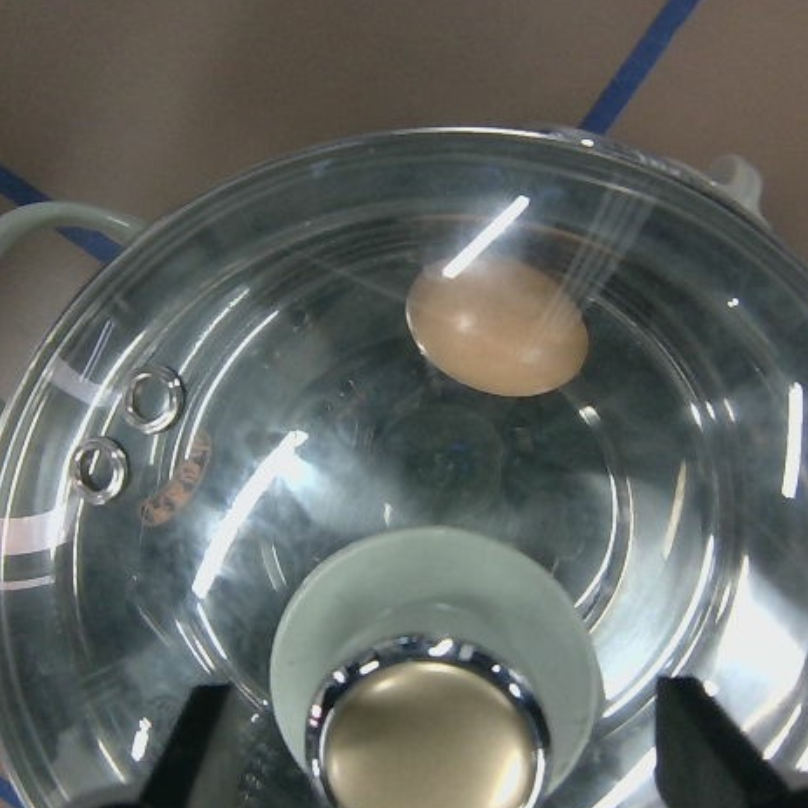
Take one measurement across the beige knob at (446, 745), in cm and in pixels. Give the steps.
Physical size ≈ 3.6 cm
Endpoints: (323, 745), (533, 745)
Size in the image = 533 − 323 = 210 px
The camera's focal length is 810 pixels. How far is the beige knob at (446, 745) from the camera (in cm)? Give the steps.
Distance from the camera = focal length × physical size / size in the image = 810 × 3.6 / 210 = 13.9 cm
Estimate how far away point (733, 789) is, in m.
0.114
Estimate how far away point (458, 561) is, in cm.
15.7
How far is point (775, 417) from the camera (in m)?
0.200
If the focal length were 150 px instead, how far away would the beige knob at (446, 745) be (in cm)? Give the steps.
Distance from the camera = focal length × physical size / size in the image = 150 × 3.6 / 210 = 2.6 cm
